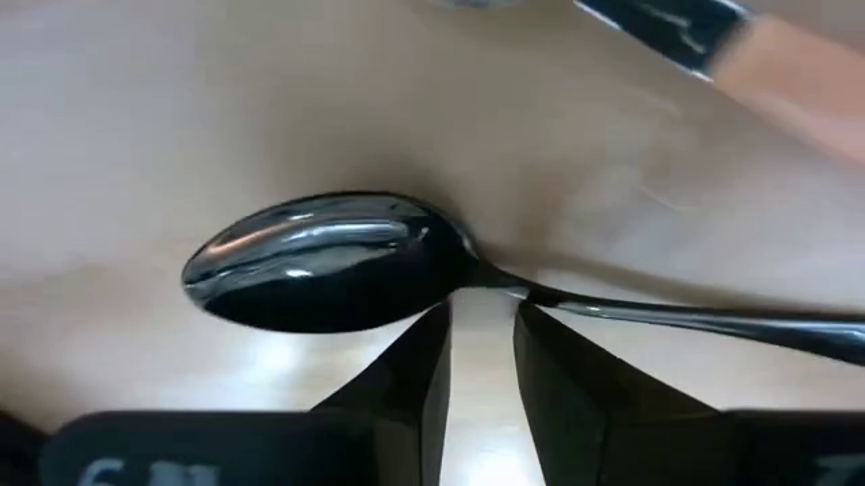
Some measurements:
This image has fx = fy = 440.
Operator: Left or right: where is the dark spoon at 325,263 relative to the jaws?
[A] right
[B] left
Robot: B
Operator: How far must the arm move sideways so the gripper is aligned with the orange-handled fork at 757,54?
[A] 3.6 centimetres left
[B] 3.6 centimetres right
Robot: B
